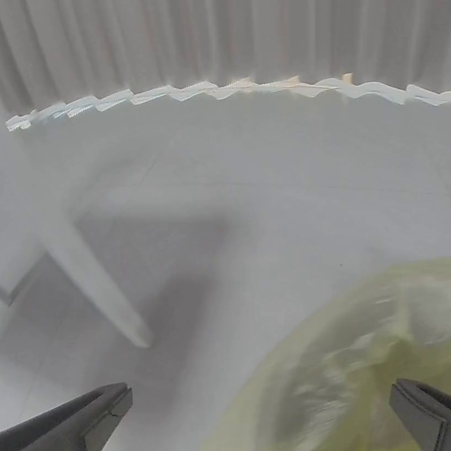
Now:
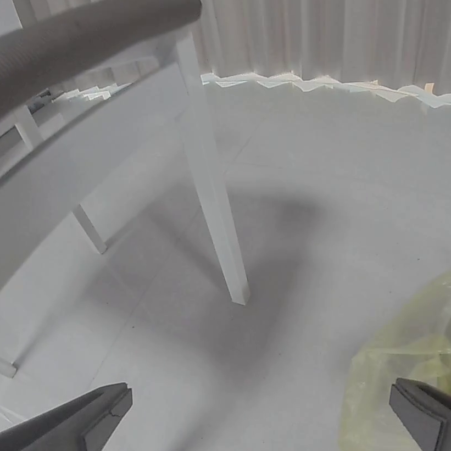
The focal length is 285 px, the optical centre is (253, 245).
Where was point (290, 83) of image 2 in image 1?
[204, 93]
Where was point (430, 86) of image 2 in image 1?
[348, 76]
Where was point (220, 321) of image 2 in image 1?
[126, 369]
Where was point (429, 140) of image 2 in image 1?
[349, 132]
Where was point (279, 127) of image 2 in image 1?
[190, 140]
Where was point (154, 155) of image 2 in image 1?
[62, 187]
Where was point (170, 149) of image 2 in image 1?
[78, 179]
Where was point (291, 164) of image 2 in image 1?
[201, 178]
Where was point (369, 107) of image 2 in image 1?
[285, 106]
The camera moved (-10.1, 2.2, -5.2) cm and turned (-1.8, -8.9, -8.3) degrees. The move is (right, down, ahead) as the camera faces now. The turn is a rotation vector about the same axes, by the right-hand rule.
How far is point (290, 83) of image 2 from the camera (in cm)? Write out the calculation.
Same point in image 1: (204, 93)
Lens distortion: too large to triangulate
Estimated depth ≈ 120.4 cm
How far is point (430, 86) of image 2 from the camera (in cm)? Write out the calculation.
Same point in image 1: (348, 76)
Lens distortion: too large to triangulate
Estimated depth ≈ 99.7 cm
